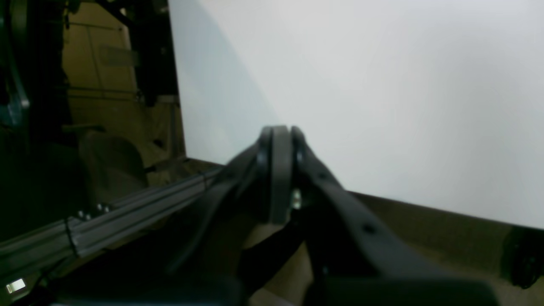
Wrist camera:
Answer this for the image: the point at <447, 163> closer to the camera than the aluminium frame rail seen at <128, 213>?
Yes.
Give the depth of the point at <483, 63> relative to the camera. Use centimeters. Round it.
12 centimeters.
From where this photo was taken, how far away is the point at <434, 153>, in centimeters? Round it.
14 centimeters.
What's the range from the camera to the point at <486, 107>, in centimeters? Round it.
12 centimeters.
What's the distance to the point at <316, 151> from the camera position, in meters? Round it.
0.19 meters.
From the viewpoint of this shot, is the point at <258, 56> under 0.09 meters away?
No.
